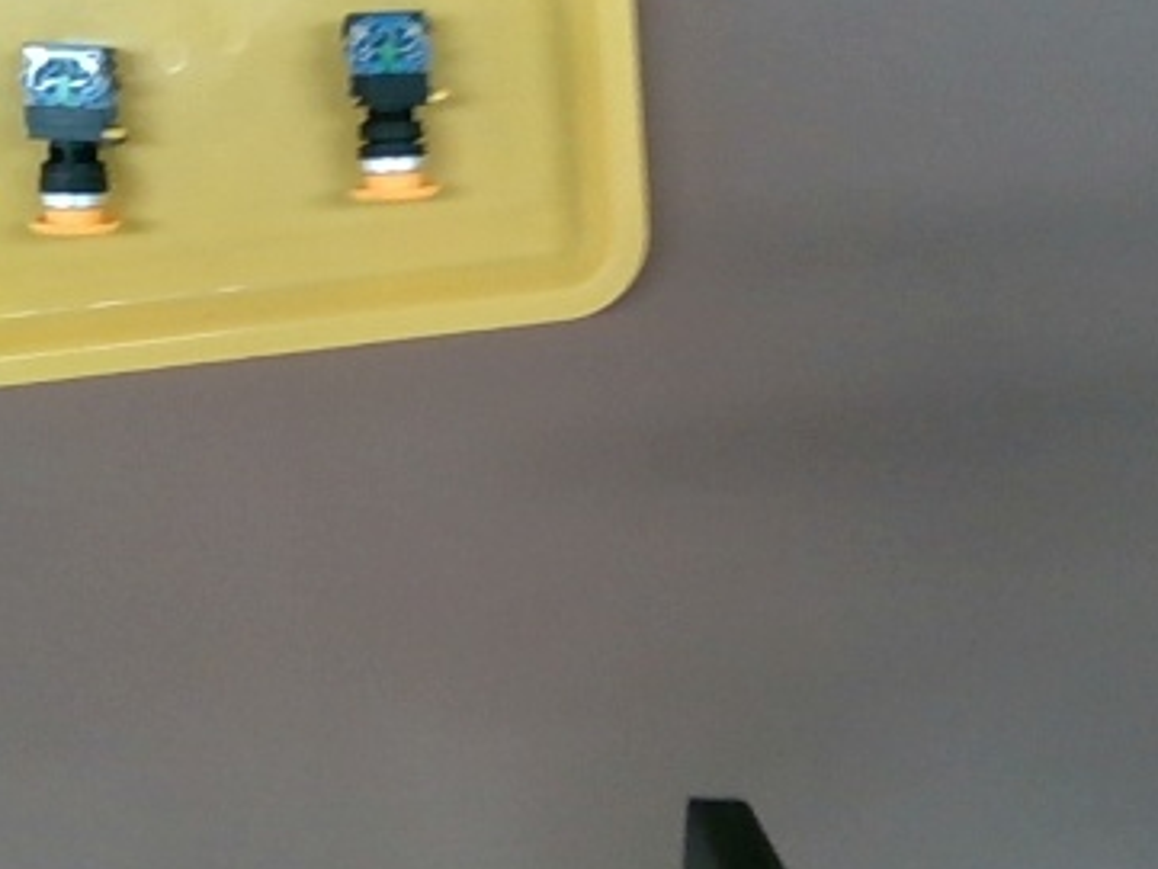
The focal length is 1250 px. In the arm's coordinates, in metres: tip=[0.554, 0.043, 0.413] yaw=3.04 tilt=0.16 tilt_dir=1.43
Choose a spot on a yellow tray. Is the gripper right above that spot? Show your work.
Yellow tray: pixel (245, 344)
Spot straight below the gripper: (387, 259)
Error right in the image ≈ -0.064 m
Error up in the image ≈ -0.035 m
Image right, in the arm's axes = (cos(yaw), sin(yaw)) = (cos(3.04), sin(3.04)) = (-0.995, 0.101)
Image up, in the arm's axes = (-sin(yaw), cos(yaw)) = (-0.101, -0.995)
Move = error right × image right + error up × image up = -0.064 × (-0.995, 0.101) + (-0.035) × (-0.101, -0.995) = (0.067, 0.028) m
Target = tip + move = (0.554, 0.043) + (0.067, 0.028) = (0.621, 0.071) m
Length of the move = √(0.067² + 0.028²) = 0.073 m
Lined up (within 0.02 m)? 0.073 ≥ 0.02, so no
